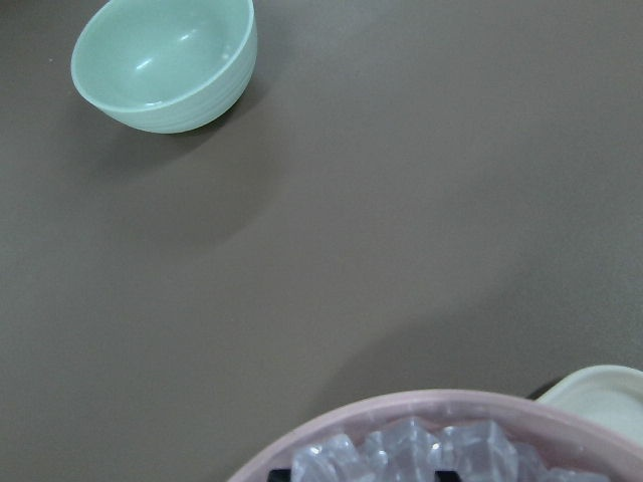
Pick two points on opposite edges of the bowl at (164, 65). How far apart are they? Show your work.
Real size ≈ 12.8 cm
Edges: (70, 66), (253, 66)
Size in pixels = 253 - 70 = 183 px
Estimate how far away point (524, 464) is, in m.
0.162
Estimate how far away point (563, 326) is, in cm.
24.4
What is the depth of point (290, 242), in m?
0.296
